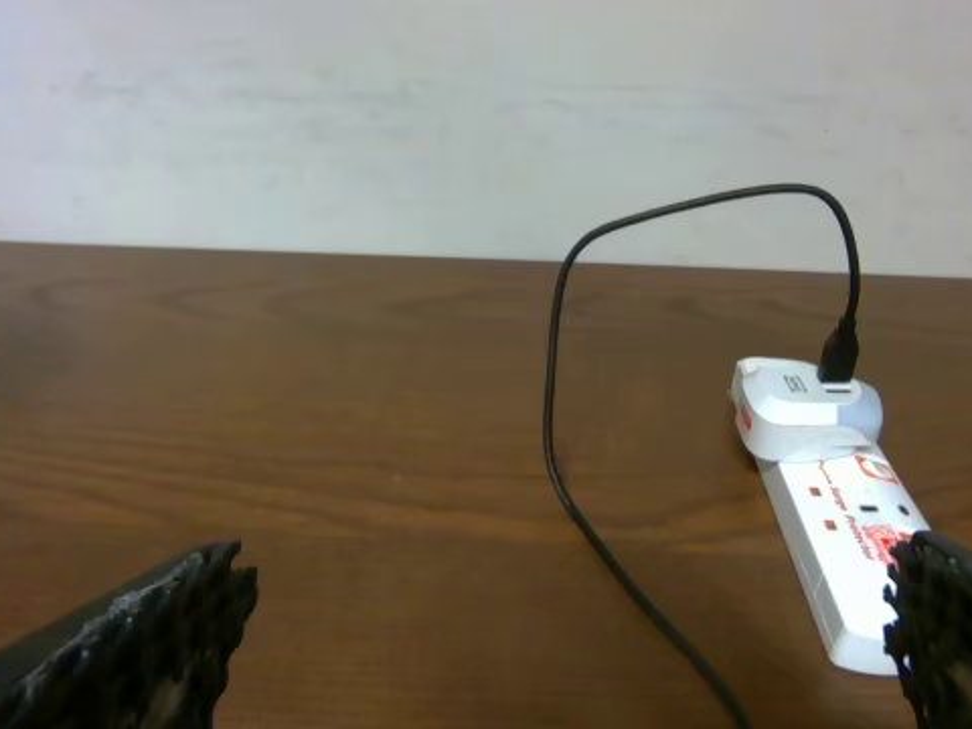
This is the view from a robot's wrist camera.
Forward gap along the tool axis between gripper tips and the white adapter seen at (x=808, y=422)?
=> about 21.4 centimeters
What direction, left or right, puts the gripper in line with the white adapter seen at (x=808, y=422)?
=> right
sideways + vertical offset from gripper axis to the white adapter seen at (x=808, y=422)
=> right by 12.6 centimeters and down by 9.2 centimeters
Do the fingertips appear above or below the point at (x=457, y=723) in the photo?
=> above
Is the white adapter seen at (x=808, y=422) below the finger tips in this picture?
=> no
